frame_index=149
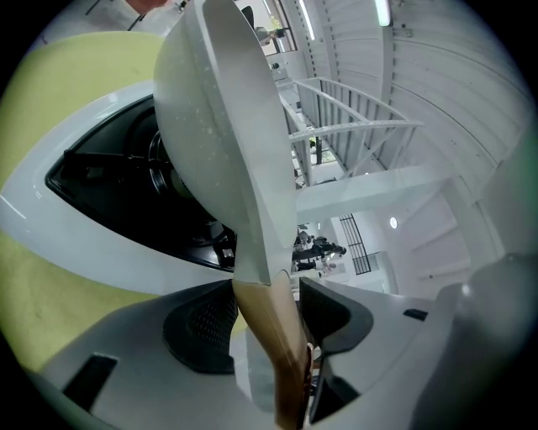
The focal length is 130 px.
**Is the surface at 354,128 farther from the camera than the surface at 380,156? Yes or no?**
no

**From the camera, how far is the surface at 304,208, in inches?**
37.3

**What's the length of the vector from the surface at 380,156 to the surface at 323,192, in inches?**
34.2

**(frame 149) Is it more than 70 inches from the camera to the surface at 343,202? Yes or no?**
no

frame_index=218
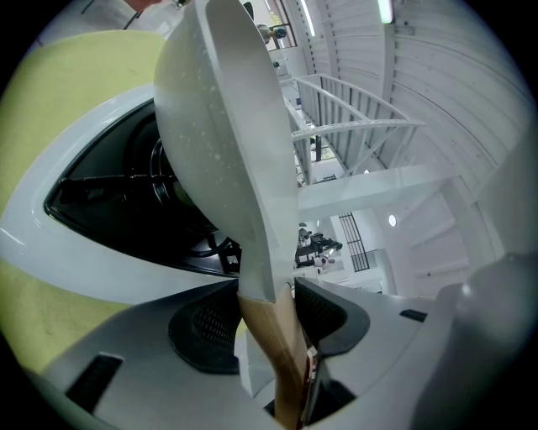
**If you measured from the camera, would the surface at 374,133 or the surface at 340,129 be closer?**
surface at 340,129

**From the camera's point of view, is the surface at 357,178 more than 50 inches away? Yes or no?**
no

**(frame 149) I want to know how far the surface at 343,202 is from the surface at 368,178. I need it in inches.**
13.0

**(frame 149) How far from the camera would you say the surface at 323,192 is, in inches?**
37.5

